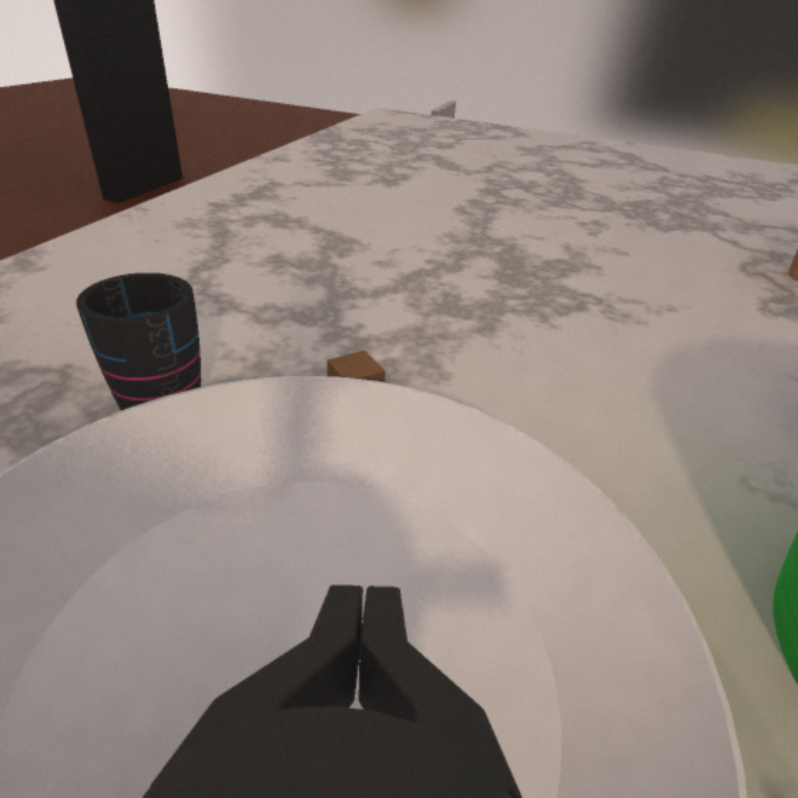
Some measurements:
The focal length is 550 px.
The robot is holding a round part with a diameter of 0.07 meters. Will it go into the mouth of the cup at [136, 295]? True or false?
False

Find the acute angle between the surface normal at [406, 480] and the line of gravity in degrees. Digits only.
38

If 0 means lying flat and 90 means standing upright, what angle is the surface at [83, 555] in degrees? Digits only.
38

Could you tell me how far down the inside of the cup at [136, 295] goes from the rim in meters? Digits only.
0.07

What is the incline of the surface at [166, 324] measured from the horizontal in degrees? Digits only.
90

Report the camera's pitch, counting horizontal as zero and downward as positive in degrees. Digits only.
37

